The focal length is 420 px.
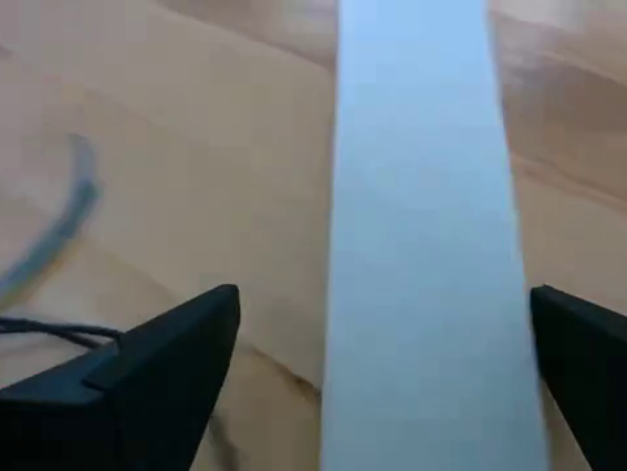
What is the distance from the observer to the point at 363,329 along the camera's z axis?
0.310ft

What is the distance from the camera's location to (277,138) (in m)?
0.135

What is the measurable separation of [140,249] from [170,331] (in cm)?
5.9

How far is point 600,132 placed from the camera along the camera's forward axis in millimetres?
115

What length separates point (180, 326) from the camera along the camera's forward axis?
0.081m

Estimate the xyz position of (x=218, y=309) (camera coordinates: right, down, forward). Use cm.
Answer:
(-2.0, 1.6, 9.3)

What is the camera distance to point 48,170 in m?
0.148

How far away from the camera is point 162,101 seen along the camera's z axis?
0.492 ft

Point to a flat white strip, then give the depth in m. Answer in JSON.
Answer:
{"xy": [414, 236], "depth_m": 0.102}

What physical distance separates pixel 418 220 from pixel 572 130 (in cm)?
5.8

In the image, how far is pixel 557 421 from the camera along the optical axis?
93 mm

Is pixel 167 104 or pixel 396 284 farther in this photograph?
pixel 167 104

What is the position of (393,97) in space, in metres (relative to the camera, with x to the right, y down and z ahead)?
(0.024, -0.041, 0.123)

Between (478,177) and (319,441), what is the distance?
0.078m

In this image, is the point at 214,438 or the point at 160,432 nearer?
the point at 160,432

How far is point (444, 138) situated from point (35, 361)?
12.8 centimetres

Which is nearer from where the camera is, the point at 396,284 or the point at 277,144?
the point at 396,284

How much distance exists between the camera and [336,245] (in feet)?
0.345
